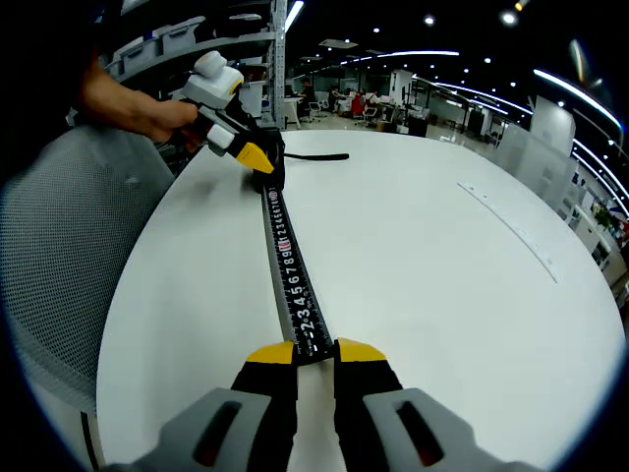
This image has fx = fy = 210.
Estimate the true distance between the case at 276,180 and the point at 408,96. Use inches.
225.6
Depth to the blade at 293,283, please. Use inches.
6.2
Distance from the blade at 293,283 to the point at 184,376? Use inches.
4.5
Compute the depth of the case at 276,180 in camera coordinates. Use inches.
10.8
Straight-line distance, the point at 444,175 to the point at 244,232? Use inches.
17.1
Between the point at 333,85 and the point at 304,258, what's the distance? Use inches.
261.6
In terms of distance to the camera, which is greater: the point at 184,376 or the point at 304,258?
point at 304,258
